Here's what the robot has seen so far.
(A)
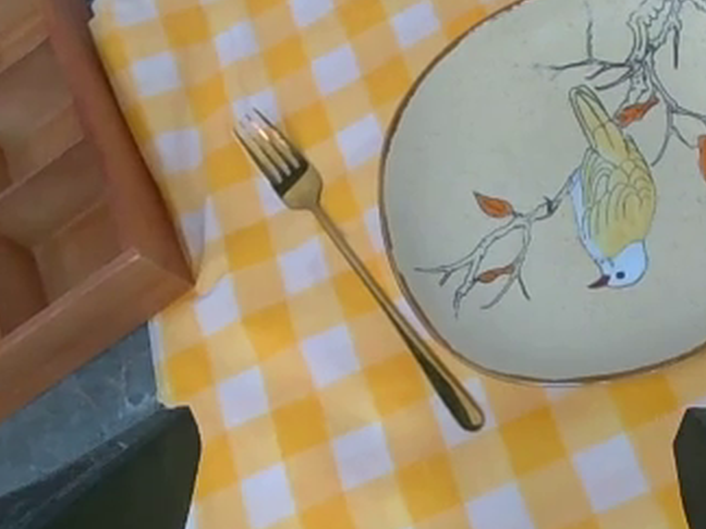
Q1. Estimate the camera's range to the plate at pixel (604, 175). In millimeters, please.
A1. 381

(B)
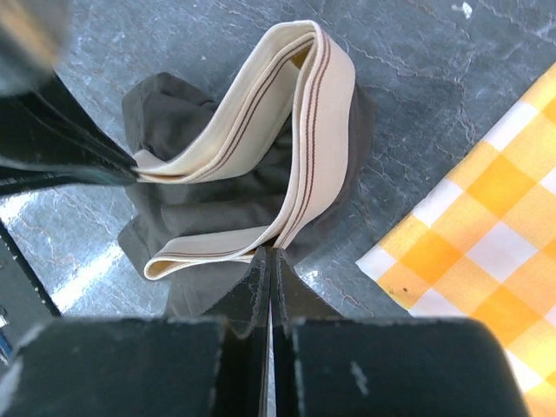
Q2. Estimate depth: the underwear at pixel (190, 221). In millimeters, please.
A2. 182

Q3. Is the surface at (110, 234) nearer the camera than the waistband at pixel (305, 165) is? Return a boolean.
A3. False

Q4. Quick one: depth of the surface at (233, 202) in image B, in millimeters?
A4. 183

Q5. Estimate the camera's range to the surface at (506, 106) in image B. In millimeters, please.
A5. 182

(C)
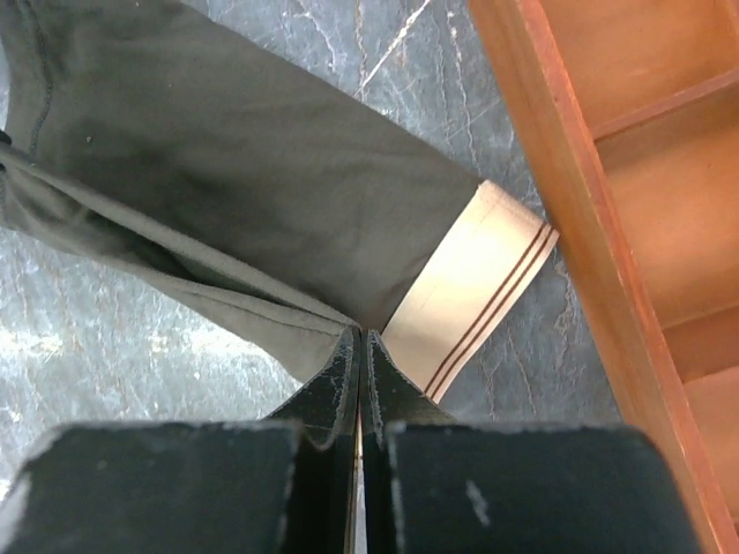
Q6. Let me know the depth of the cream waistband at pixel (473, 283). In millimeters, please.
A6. 174

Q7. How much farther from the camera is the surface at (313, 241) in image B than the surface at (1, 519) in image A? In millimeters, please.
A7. 96

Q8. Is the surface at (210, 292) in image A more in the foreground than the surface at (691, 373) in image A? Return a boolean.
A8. False

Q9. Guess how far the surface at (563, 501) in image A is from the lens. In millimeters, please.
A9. 343

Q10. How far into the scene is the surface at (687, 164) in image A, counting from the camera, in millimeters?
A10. 365

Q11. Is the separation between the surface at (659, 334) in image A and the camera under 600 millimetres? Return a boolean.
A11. True

